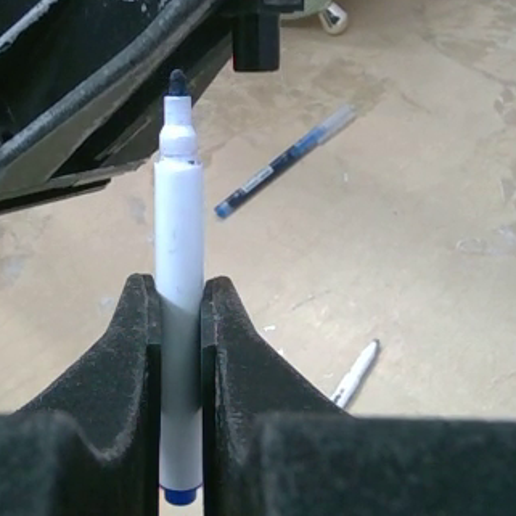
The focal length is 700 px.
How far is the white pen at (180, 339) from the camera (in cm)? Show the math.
Real size ≈ 7.9 cm
Edges: (180, 71), (180, 503)
Size in the image = 503 − 71 = 432 px
Distance = focal length × real size / size in the image = 700 × 7.9 / 432 = 12.8 cm
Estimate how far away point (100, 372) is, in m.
0.092
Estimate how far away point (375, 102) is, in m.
0.584
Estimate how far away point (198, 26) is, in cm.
13.5
